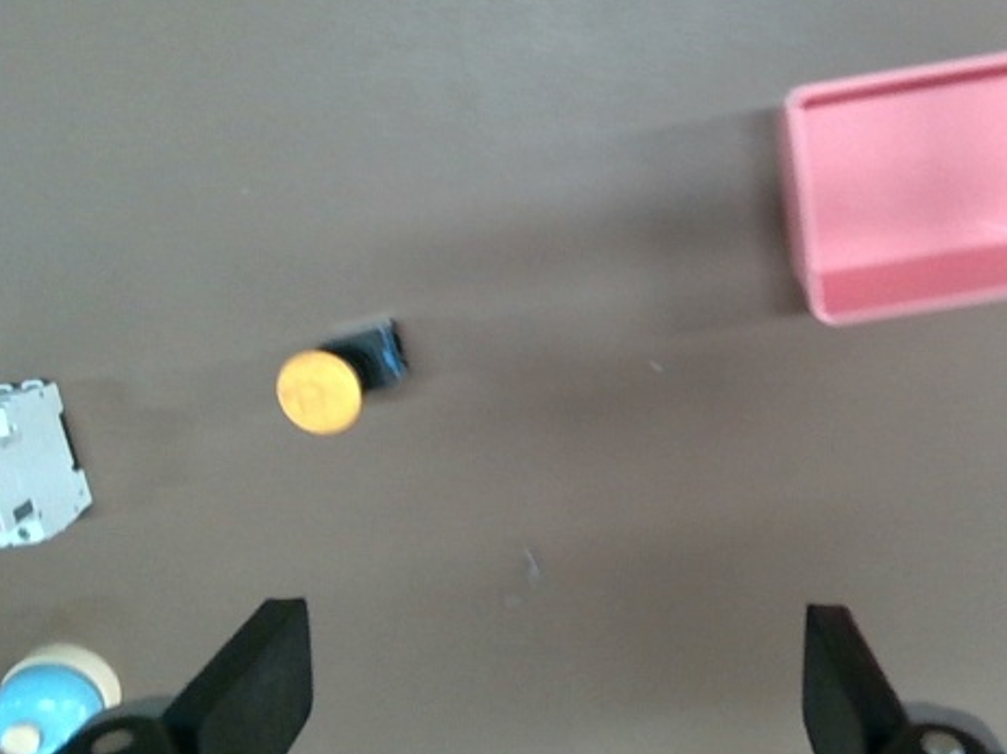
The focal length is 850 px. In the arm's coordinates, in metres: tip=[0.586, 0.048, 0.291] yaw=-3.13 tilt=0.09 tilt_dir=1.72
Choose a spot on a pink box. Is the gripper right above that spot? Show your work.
Pink box: pixel (955, 181)
Spot straight below the gripper: (588, 316)
Gap right in the image: about 0.197 m
Gap up in the image: about 0.073 m
Image right, in the arm's axes = (cos(yaw), sin(yaw)) = (cos(-3.13), sin(-3.13)) = (-1.000, -0.012)
Image up, in the arm's axes = (-sin(yaw), cos(yaw)) = (0.012, -1.000)
Move = gap right * image right + gap up * image up = 0.197 * (-1.000, -0.012) + 0.073 * (0.012, -1.000) = (-0.196, -0.075) m
Target = tip + move = (0.586, 0.048) + (-0.196, -0.075) = (0.390, -0.027) m
Distance to move = sqrt((-0.196)^2 + (-0.075)^2) = 0.210 m
Lined up (within 0.02 m)? 0.210 >= 0.02, so no
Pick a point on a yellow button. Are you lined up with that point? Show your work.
Yellow button: pixel (318, 387)
Spot straight below the gripper: (588, 316)
Gap right in the image: about -0.123 m
Gap up in the image: about -0.016 m
Image right, in the arm's axes = (cos(yaw), sin(yaw)) = (cos(-3.13), sin(-3.13)) = (-1.000, -0.012)
Image up, in the arm's axes = (-sin(yaw), cos(yaw)) = (0.012, -1.000)
Move = gap right * image right + gap up * image up = -0.123 * (-1.000, -0.012) + (-0.016) * (0.012, -1.000) = (0.123, 0.017) m
Target = tip + move = (0.586, 0.048) + (0.123, 0.017) = (0.709, 0.065) m
Distance to move = sqrt(0.123^2 + 0.017^2) = 0.124 m
Lined up (within 0.02 m)? 0.124 >= 0.02, so no
